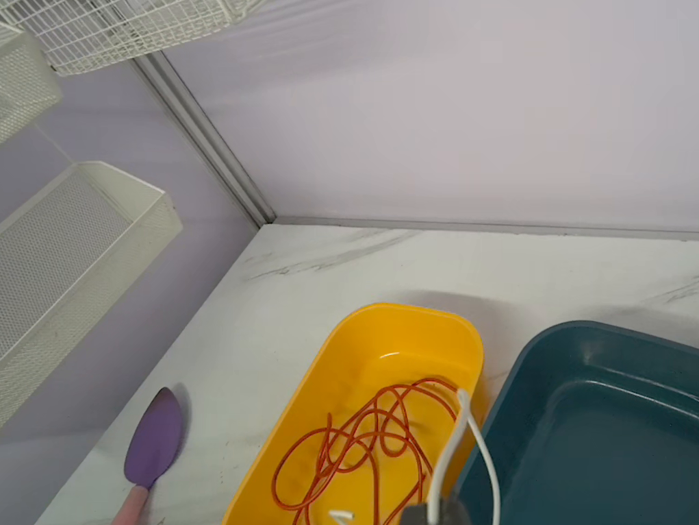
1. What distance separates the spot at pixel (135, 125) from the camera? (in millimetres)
about 689mm
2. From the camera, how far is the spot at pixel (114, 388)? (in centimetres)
about 69.2cm
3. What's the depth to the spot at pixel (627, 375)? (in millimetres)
about 334mm
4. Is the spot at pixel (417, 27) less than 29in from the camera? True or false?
true
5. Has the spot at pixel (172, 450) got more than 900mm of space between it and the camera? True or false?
false
